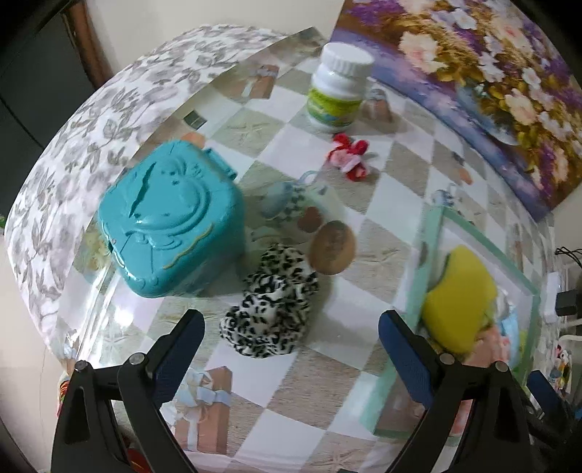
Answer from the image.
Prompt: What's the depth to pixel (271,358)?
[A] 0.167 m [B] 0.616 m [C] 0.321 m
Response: A

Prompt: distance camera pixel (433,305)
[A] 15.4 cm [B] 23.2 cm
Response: A

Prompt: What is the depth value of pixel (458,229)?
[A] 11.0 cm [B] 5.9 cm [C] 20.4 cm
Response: C

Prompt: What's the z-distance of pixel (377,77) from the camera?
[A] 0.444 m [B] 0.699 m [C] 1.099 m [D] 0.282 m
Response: D

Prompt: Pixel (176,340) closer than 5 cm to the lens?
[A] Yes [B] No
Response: B

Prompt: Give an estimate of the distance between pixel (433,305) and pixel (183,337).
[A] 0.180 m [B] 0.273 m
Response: A

